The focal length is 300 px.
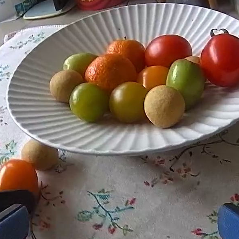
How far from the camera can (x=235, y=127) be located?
0.696 feet

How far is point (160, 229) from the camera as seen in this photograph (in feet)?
0.546

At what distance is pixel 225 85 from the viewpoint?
0.196 metres

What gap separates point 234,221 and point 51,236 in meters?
0.117

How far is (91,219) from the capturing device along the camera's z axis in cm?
18.1

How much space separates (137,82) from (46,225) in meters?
0.122

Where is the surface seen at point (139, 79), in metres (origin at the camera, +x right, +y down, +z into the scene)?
(0.015, -0.030, 0.228)

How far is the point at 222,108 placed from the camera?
185mm

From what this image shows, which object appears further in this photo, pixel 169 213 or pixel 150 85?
pixel 150 85

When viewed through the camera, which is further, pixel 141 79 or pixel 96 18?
pixel 96 18

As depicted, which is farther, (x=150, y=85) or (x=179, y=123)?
(x=150, y=85)

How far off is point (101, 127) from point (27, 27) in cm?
127.9

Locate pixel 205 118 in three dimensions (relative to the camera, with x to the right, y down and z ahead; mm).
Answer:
(53, -1, 182)

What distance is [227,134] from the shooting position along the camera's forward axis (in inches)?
8.20

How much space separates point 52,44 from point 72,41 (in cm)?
2.0

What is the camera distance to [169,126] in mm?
188

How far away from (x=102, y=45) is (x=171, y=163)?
148mm

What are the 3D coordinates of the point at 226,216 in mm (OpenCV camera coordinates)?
(45, 40, 116)

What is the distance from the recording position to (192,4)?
43.95 inches

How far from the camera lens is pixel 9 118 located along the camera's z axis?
0.905ft

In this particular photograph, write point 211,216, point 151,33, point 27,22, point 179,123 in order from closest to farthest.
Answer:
point 211,216
point 179,123
point 151,33
point 27,22

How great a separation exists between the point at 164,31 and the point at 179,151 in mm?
139

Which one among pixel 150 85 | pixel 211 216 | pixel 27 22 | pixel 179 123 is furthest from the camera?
pixel 27 22
